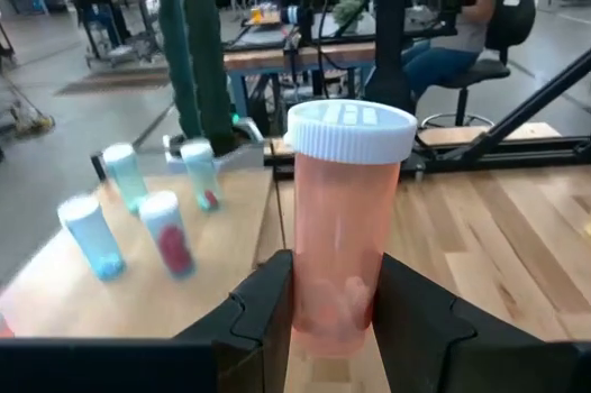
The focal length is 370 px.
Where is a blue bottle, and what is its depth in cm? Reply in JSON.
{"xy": [80, 213], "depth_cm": 24.9}
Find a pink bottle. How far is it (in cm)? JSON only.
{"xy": [349, 136], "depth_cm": 7.1}
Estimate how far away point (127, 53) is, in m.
5.081
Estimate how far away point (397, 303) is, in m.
0.081
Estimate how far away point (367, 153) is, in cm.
7.2
